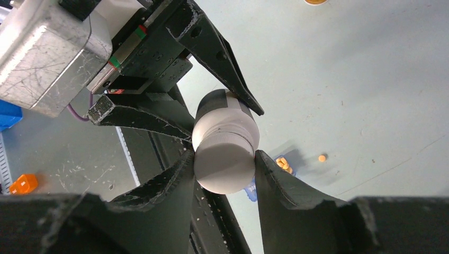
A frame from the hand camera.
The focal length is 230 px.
### For the white cap @ x=223, y=162, what's the left/right correction for the gripper?
1 millimetre left

### Is the gap between the fingertips and the white bottle @ x=225, y=136 smaller than 36 millimetres? Write 1 for yes and 0 for no.
1

